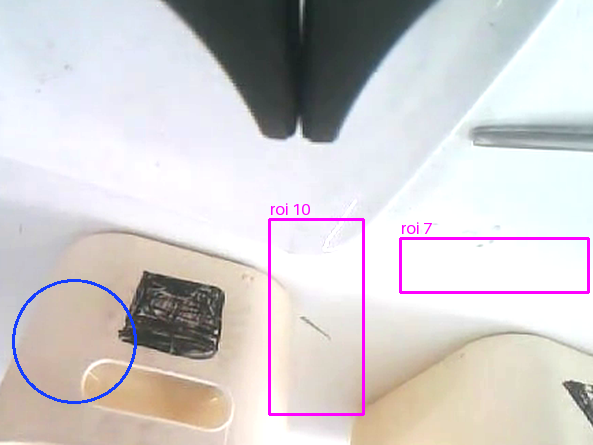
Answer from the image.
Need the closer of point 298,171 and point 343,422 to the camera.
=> Point 298,171
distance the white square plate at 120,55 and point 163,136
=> ~5.1cm
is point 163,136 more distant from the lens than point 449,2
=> Yes
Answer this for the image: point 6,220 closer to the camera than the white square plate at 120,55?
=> No
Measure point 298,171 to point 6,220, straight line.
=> ~20.0cm
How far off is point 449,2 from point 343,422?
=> ~45.9cm
